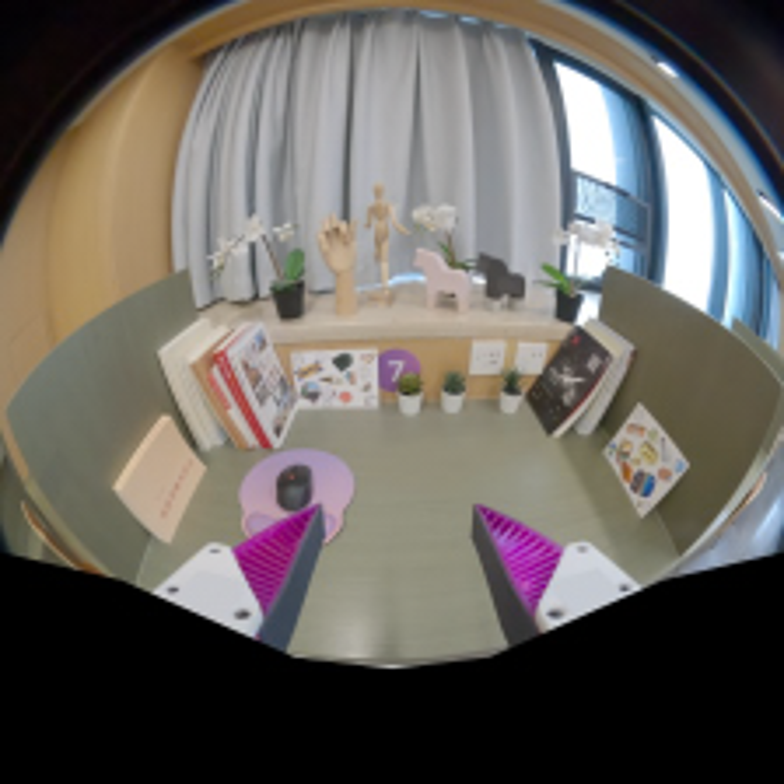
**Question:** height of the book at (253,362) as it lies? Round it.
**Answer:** Around 23 cm.

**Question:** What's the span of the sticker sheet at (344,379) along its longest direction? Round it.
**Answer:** Around 20 cm.

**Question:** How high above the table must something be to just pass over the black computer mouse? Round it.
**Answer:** Around 4 cm.

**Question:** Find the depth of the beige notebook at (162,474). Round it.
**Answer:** Around 44 cm.

